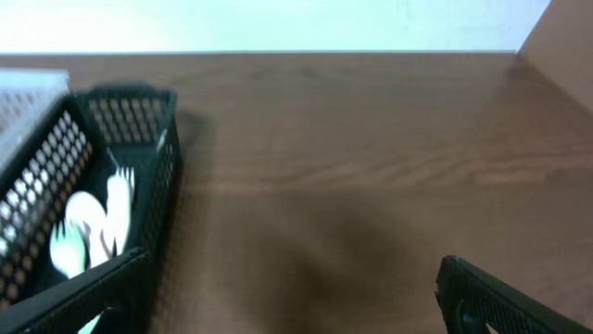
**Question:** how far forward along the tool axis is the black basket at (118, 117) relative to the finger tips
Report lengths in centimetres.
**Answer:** 27.4

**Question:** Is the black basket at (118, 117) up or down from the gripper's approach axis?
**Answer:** down

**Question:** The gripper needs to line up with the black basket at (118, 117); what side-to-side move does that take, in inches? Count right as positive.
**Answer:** -8.3

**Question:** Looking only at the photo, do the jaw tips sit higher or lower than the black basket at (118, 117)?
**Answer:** lower

